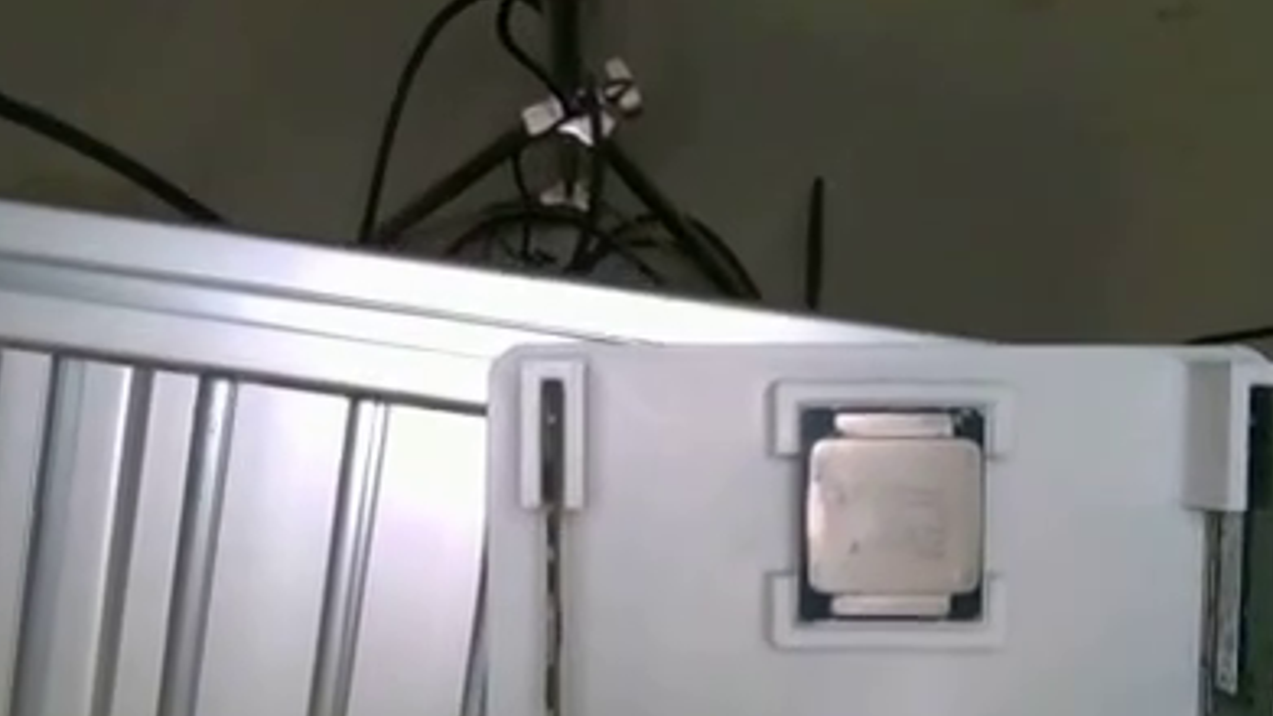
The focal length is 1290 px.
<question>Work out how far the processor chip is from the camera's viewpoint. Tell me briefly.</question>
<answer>Maybe 308 mm.</answer>
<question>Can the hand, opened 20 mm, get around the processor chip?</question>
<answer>No</answer>
